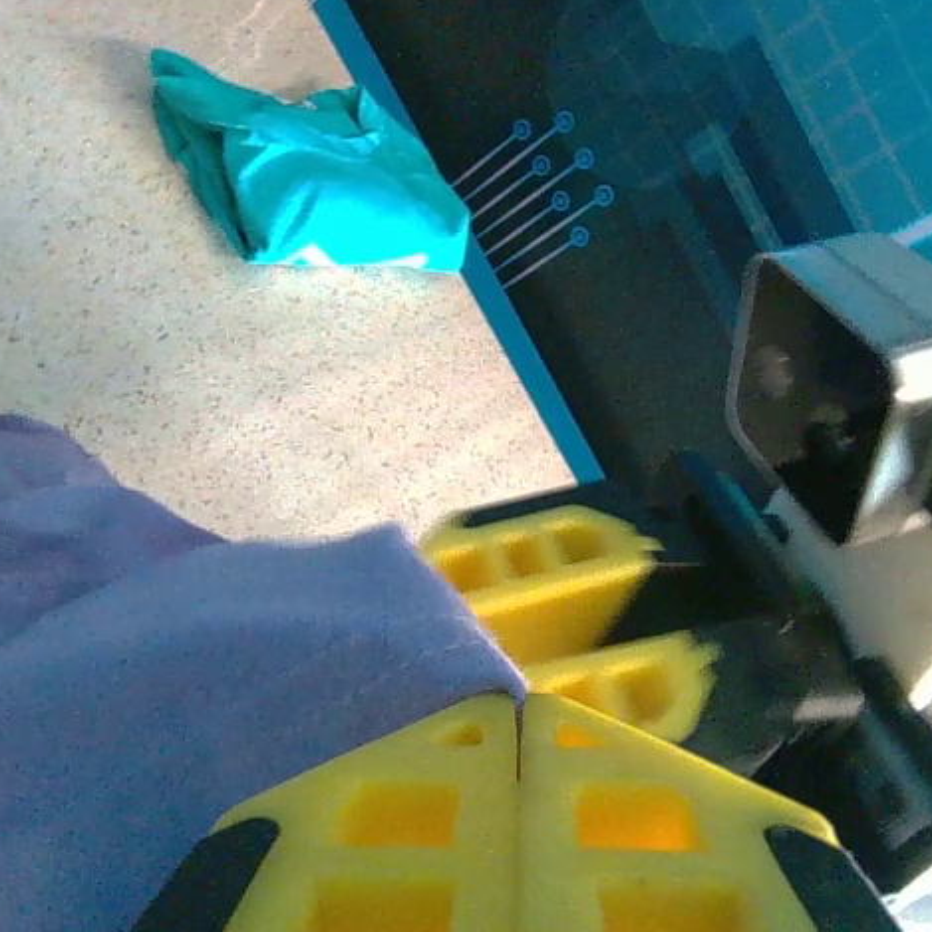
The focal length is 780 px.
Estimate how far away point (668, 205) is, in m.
0.656
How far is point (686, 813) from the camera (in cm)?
6.8
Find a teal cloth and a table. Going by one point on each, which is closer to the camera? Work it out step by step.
Teal cloth: at (310, 175), depth ≈ 50.7 cm
Table: at (52, 316), depth ≈ 40.8 cm
Compare the depths: 40.8 < 50.7
Answer: table
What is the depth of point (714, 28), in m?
0.593
